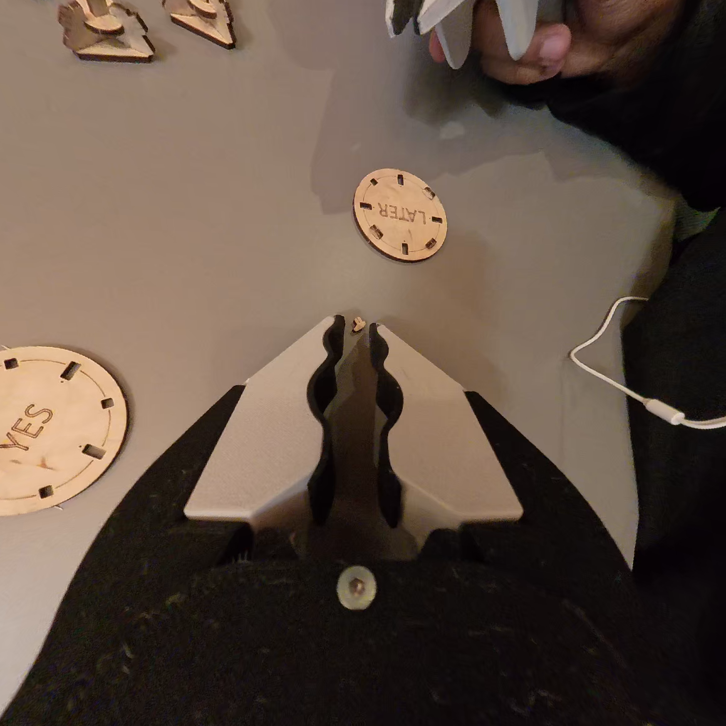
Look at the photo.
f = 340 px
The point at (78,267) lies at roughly 12.4 cm from the camera.
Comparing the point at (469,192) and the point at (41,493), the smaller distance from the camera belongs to the point at (41,493).
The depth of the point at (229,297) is 14.0 cm.
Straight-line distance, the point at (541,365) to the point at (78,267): 21.7 cm.
